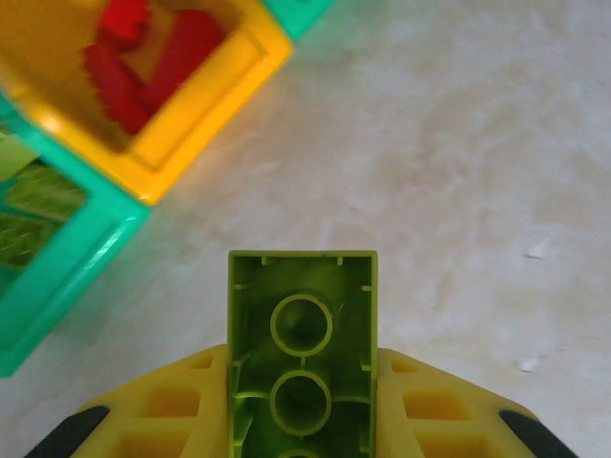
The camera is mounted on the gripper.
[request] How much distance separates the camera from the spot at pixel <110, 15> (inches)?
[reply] Close to 9.8 in.
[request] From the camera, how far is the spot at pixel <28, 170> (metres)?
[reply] 0.241 m from the camera.
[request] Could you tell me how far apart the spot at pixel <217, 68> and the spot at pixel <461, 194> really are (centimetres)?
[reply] Just about 14.4 cm.
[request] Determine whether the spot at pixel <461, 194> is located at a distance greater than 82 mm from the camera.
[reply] Yes.
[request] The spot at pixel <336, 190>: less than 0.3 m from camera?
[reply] Yes.
